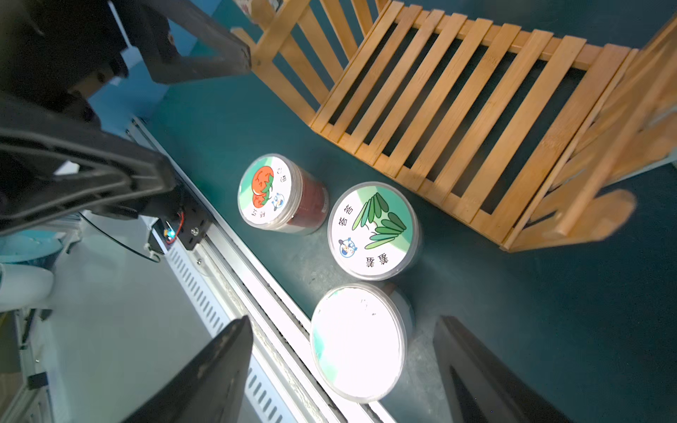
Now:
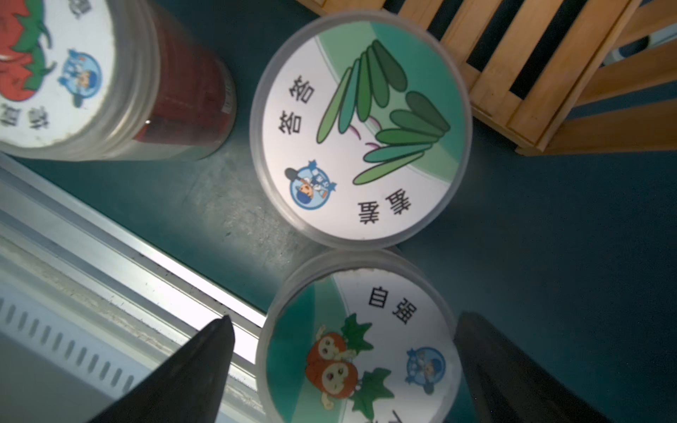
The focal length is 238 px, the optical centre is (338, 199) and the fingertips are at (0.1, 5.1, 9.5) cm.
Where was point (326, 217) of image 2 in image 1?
[352, 262]
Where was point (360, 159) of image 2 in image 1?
[368, 238]
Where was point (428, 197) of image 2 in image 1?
[396, 258]
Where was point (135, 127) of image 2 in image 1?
[288, 218]
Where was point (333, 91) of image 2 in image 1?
[360, 210]
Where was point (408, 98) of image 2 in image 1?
[389, 215]
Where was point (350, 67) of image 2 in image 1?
[367, 202]
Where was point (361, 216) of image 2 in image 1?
[366, 263]
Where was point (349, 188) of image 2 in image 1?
[362, 250]
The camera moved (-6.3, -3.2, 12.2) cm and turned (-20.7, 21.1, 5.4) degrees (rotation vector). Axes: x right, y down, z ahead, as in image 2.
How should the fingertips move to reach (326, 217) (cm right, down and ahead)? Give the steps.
In image 1: (352, 262)
Lens distortion: small
Corrected for the turn = (352, 262) rotated by (20.7, -21.1, -5.4) degrees = (264, 177)
Disparity in x = 264 - 326 = -62 px
Pixels from centre = 264 - 338 = -74 px
Depth = (focal length * move right - pixels from centre * move ahead) / disparity = (238 * (-6.3) - (-74) * 12.2) / (-62) = (-1499.4 - (-902.8)) / (-62) = -596.6 / (-62) = 9.6 cm
Right of the camera = (x - centre x) * depth / focal length = (326 - 338) * 9.6 / 238 = -0.5 cm
Down from the camera = (y - centre y) * depth / focal length = (217 - 199) * 9.6 / 238 = 0.7 cm
From the fingertips = (right, down, depth) - fingertips = (-0.5, 0.7, 9.6) - (0.1, 5.1, 9.5) = (-0.6, -4.4, 0.1) cm
Between the fingers? no
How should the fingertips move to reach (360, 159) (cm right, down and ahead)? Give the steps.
In image 1: (368, 238)
Lens distortion: small
Corrected for the turn = (368, 238) rotated by (20.7, -21.1, -5.4) degrees = (277, 151)
Disparity in x = 277 - 360 = -83 px
Pixels from centre = 277 - 338 = -61 px
Depth = (focal length * move right - pixels from centre * move ahead) / disparity = (238 * (-6.3) - (-61) * 12.2) / (-83) = (-1499.4 - (-744.2)) / (-83) = -755.2 / (-83) = 9.1 cm
Right of the camera = (x - centre x) * depth / focal length = (360 - 338) * 9.1 / 238 = 0.8 cm
Down from the camera = (y - centre y) * depth / focal length = (159 - 199) * 9.1 / 238 = -1.5 cm
From the fingertips = (right, down, depth) - fingertips = (0.8, -1.5, 9.1) - (0.1, 5.1, 9.5) = (0.7, -6.6, -0.4) cm
Between the fingers? no
